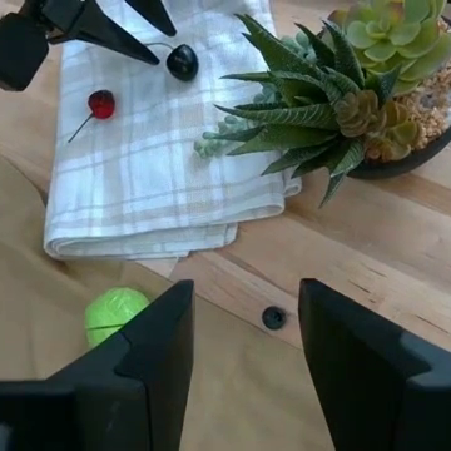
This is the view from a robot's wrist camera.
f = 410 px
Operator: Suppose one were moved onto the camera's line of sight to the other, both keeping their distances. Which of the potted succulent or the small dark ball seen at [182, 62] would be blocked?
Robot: the small dark ball
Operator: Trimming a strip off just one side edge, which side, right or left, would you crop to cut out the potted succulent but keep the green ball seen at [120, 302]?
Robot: right
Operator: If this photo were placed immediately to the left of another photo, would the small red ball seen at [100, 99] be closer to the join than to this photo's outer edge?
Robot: no
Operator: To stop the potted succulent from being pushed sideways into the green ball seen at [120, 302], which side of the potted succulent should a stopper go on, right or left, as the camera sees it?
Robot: left
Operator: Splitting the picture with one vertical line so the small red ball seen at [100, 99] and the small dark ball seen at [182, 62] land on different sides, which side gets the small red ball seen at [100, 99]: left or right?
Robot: left
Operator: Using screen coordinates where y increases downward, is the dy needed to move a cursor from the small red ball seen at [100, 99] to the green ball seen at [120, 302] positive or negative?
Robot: positive
